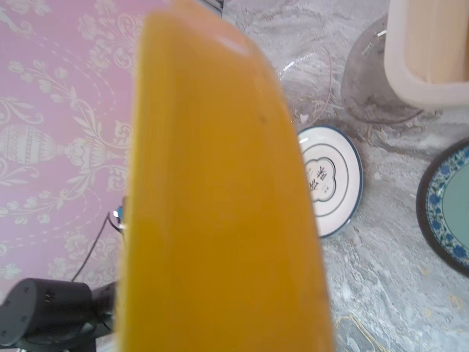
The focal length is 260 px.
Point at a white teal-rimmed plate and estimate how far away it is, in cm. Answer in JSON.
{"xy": [332, 162], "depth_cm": 42.9}
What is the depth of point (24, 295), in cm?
26.0
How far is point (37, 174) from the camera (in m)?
0.597
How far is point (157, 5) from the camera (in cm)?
70.7
